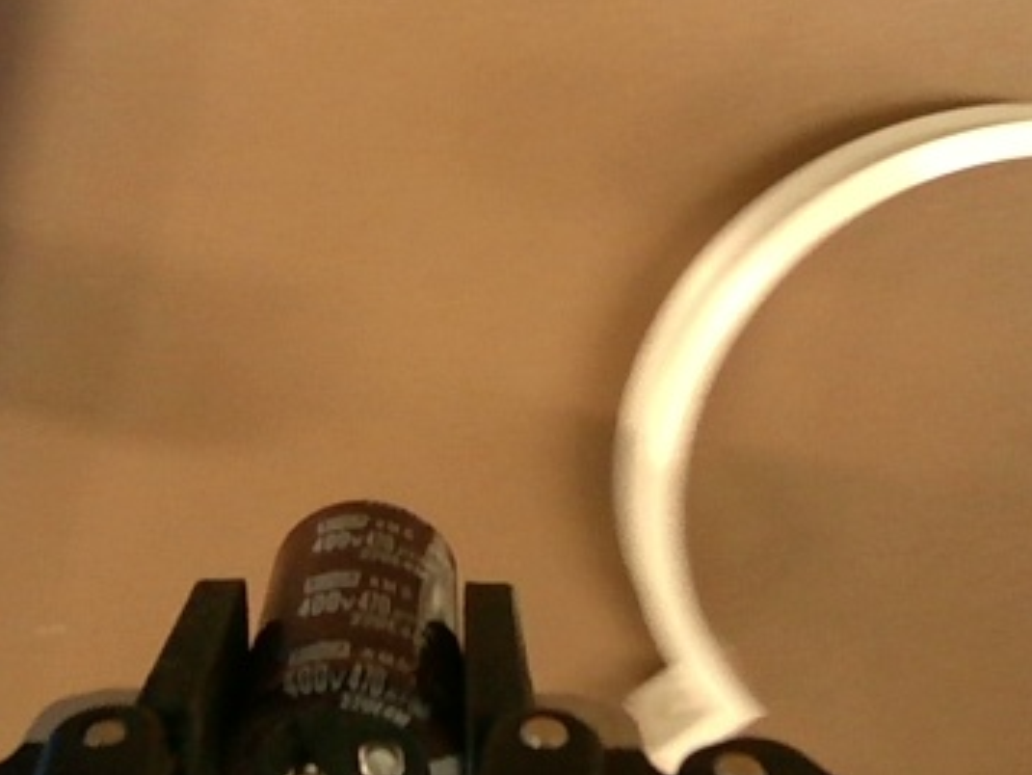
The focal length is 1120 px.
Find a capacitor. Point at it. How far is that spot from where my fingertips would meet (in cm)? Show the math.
Where the fingertips would meet: pixel (352, 690), depth ≈ 16.4 cm
Capacitor: pixel (345, 759), depth ≈ 13.0 cm
Forward = object depth - fingertip depth = 13.0 - 16.4 = -3.4 cm
Right of the fingertips ≈ 0.1 cm
Down from the fingertips ≈ -0.5 cm
Straight-line distance = sqrt(forward^2 + right^2 + down^2) = sqrt((-3.4)^2 + 0.1^2 + (-0.5)^2) = 3.4 cm
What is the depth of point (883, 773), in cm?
27.7
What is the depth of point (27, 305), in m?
0.25
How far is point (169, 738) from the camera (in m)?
0.12
